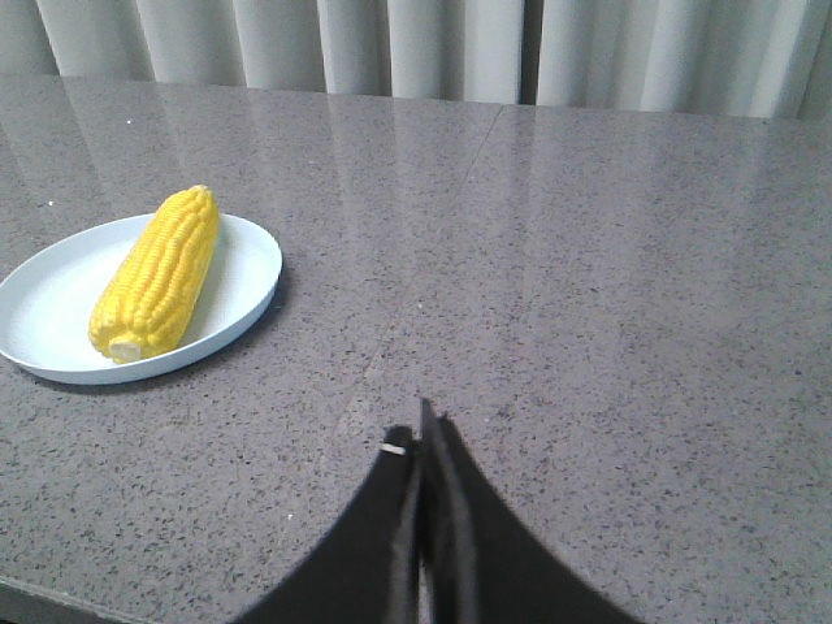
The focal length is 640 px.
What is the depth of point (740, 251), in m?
0.467
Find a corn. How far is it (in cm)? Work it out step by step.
Location: (156, 271)
Endpoints: (127, 254), (198, 298)
Size in the image = √((198 - 127)² + (298 - 254)²) = 84 px
True size ≈ 5.3 cm
Distance = focal length · true size / size in the image = 640 · 5.3 / 84 = 40.4 cm
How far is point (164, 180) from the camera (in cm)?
60.6
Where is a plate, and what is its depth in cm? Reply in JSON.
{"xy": [241, 278], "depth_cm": 45.1}
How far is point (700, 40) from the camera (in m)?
0.675
